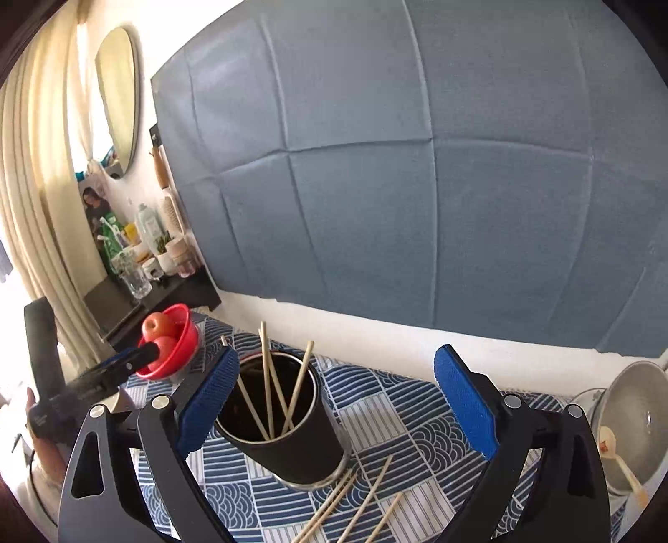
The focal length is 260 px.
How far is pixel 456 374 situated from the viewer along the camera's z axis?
3.48 inches

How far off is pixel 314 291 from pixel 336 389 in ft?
0.656

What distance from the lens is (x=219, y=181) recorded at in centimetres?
44.7

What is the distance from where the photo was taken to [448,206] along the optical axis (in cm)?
29.1

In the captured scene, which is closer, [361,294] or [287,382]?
[287,382]

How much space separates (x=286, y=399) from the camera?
24.7 centimetres

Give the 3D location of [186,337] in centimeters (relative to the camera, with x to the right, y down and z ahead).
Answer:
(-26.2, 10.6, 39.9)

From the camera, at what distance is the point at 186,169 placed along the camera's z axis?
47.5cm

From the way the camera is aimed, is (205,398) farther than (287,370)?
No

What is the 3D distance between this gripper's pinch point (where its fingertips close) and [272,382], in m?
0.146

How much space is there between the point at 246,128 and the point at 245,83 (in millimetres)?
80

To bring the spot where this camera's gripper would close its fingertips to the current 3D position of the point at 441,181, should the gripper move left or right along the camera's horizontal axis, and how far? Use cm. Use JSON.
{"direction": "right", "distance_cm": 13.1}

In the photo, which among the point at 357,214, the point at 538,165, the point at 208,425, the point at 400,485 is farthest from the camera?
the point at 357,214

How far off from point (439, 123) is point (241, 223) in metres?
0.400

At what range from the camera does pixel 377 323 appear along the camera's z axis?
463mm

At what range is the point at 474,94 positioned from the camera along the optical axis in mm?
199

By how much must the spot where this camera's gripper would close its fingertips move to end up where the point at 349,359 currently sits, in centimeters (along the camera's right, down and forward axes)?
(3.1, 12.0, 35.2)

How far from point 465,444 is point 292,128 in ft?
1.617

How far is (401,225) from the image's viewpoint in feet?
1.107

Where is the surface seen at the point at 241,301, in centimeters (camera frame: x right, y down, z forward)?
(-24.6, 6.4, 66.1)

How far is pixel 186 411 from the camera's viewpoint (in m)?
0.067

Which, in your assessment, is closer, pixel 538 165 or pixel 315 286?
pixel 538 165

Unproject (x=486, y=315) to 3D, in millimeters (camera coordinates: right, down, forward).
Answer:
(240, 58, 350)

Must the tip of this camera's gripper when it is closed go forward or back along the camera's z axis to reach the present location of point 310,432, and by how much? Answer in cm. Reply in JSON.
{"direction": "forward", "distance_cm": 5.4}

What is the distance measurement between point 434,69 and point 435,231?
210 mm

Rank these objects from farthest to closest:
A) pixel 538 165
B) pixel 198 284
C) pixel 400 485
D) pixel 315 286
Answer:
pixel 198 284, pixel 315 286, pixel 400 485, pixel 538 165

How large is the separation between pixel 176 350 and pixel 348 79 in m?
0.486
